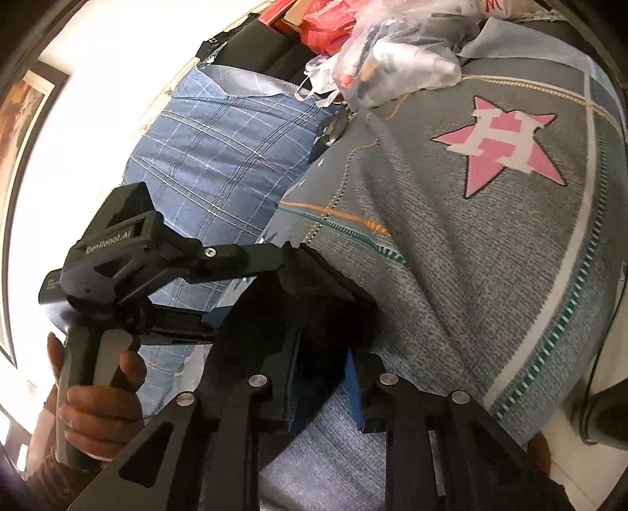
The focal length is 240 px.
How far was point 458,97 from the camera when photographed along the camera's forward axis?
0.140m

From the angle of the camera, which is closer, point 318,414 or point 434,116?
point 318,414

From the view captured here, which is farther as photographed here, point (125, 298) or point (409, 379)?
point (125, 298)

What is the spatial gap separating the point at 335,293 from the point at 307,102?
0.510 meters

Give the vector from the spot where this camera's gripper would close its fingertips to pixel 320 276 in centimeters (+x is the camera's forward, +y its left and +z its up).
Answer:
(0.5, 0.1, 3.3)

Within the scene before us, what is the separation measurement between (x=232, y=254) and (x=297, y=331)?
0.052 metres

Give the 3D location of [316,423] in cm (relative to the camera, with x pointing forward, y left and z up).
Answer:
(11.3, 0.2, -8.3)

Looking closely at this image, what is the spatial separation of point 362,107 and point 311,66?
0.745 ft

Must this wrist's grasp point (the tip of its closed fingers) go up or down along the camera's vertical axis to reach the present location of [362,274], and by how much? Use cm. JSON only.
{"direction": "up", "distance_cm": 3.5}

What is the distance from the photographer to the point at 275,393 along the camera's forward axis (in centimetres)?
7.5

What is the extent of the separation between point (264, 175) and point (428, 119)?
387mm

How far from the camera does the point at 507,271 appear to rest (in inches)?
3.13

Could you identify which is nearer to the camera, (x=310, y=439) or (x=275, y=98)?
(x=310, y=439)

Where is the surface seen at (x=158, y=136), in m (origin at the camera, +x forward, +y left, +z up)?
(0.443, 0.409, 0.341)

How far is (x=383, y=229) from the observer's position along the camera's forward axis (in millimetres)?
136

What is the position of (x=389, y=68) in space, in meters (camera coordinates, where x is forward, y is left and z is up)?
(0.203, -0.081, 0.237)

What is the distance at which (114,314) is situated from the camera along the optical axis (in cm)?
12.3

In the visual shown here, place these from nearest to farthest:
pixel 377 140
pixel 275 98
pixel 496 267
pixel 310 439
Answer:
pixel 496 267 → pixel 310 439 → pixel 377 140 → pixel 275 98

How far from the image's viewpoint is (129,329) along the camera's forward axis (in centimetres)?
13.8

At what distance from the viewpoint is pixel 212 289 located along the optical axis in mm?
521

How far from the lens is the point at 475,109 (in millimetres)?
122

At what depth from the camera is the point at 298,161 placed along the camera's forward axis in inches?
18.93

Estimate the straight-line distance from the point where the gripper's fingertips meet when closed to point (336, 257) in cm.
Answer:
5.9

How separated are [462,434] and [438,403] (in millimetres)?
17

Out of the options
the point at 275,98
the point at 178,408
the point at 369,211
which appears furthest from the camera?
the point at 275,98

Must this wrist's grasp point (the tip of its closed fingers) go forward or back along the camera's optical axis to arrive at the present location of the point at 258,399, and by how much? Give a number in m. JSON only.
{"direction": "back", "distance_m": 0.057}

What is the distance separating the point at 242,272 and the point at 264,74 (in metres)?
0.571
